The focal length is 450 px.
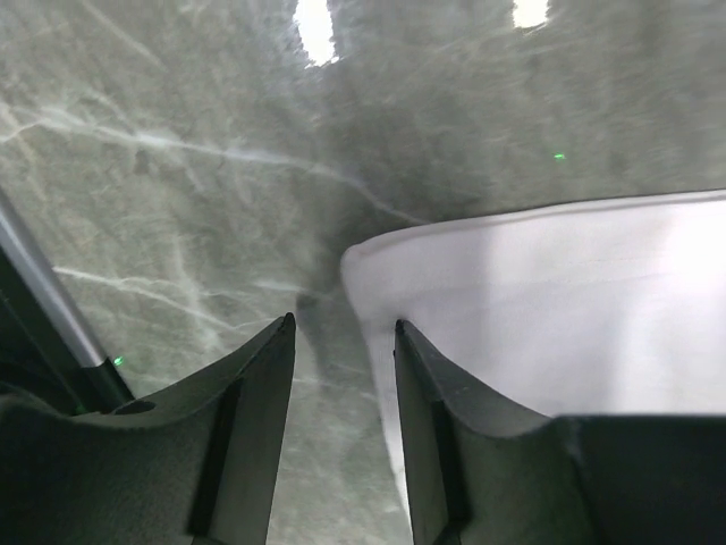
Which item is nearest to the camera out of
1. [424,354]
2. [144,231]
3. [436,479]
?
[436,479]

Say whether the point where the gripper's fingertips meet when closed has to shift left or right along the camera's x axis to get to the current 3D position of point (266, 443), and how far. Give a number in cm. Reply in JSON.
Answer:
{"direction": "left", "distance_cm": 1.8}

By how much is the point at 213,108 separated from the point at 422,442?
0.102 metres

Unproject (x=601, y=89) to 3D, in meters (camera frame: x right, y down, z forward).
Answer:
(0.059, -0.045, 0.107)

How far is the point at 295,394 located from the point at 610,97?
0.148 metres

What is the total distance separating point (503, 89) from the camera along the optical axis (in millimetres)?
110

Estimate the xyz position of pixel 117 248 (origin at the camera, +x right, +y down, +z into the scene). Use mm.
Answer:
(-85, -10, 154)

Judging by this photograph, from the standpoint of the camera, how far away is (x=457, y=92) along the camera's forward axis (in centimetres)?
11.2

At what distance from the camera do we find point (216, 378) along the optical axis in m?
0.092

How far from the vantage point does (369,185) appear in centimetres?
12.9

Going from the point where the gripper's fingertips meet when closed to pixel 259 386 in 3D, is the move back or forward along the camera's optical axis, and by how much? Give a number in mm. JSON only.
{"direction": "back", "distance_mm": 48}

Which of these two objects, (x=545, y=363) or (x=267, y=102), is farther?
(x=545, y=363)

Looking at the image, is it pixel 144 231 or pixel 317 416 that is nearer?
pixel 144 231

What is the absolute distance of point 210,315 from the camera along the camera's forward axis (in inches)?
6.50

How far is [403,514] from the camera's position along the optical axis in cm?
21.8

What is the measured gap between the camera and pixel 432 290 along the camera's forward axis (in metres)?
0.145

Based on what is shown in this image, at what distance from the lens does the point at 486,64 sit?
10.8cm

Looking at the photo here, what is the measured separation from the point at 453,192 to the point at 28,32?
124mm

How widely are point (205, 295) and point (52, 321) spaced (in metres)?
0.072

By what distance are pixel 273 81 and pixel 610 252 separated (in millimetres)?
107

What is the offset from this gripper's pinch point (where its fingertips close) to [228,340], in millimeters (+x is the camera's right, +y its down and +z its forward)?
(-45, 7, 21)

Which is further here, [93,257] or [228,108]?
[93,257]

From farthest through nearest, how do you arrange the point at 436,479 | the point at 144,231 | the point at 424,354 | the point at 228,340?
the point at 228,340 → the point at 144,231 → the point at 424,354 → the point at 436,479

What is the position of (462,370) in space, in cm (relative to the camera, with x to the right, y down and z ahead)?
(2.2, 2.1, 9.9)

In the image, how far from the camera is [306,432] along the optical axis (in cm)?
19.4

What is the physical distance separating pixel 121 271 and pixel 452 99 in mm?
127

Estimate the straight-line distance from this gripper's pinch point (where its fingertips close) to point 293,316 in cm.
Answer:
2.0
